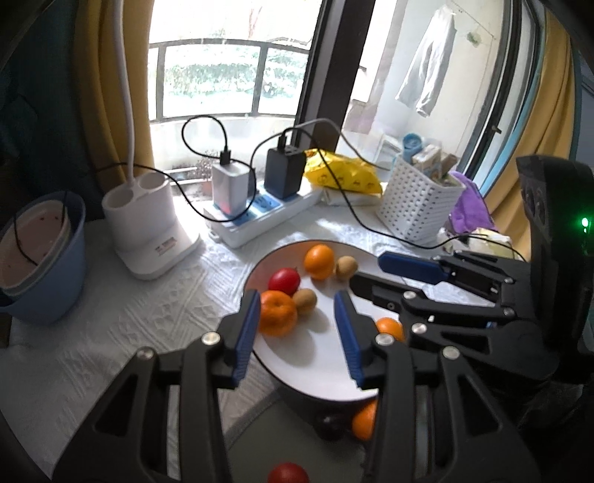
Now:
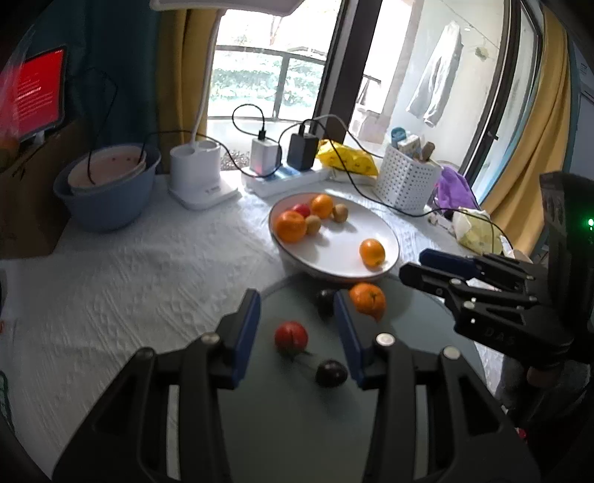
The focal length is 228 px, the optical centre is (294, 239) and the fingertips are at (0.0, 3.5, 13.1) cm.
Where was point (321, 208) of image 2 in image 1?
[318, 269]
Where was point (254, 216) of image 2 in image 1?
[223, 284]
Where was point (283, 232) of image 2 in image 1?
[265, 330]
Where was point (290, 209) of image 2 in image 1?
[273, 281]
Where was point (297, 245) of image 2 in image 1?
[287, 339]
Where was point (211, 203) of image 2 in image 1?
[164, 268]
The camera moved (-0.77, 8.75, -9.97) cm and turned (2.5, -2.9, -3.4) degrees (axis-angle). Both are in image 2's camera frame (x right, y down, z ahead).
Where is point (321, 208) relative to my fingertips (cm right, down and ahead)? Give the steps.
In image 1: (318, 269)
Lens distortion: small
With the camera's turn undone = (318, 269) rotated by (-2.5, 2.9, 3.4) degrees = (328, 281)
Disparity in y = 281 − 208 = 73 px
Pixels from centre = 281 − 239 = 42 px
Depth = (focal length × move down − pixels from centre × move ahead) / disparity = (228 × 8.75 − 42 × (-9.97)) / 73 = (1995 − (-418.74)) / 73 = 2413.74 / 73 = 33.1 cm
Right of the camera = (x − centre x) × depth / focal length = (321 − 294) × 33.1 / 228 = 3.9 cm
Down from the camera = (y − centre y) × depth / focal length = (208 − 239) × 33.1 / 228 = -4.5 cm
Offset = (right, down, depth) − fingertips = (3.9, -4.5, 33.1) − (0.0, 3.5, 13.1) = (3.9, -8.0, 20.0) cm
Between the fingers? no
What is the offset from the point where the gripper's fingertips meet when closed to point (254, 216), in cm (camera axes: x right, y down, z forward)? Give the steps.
In image 1: (223, 284)
Lens distortion: small
With the camera's turn undone = (223, 284) rotated by (-2.5, 2.9, 3.4) degrees = (232, 290)
Disparity in y = 290 − 216 = 74 px
Pixels from centre = 290 − 239 = 51 px
Depth = (focal length × move down − pixels from centre × move ahead) / disparity = (228 × 8.75 − 51 × (-9.97)) / 74 = (1995 − (-508.47)) / 74 = 2503.47 / 74 = 33.8 cm
Right of the camera ≈ -6.1 cm
Down from the camera ≈ -3.5 cm
Offset = (right, down, depth) − fingertips = (-6.1, -3.5, 33.8) − (0.0, 3.5, 13.1) = (-6.1, -7.0, 20.7) cm
Between the fingers? no
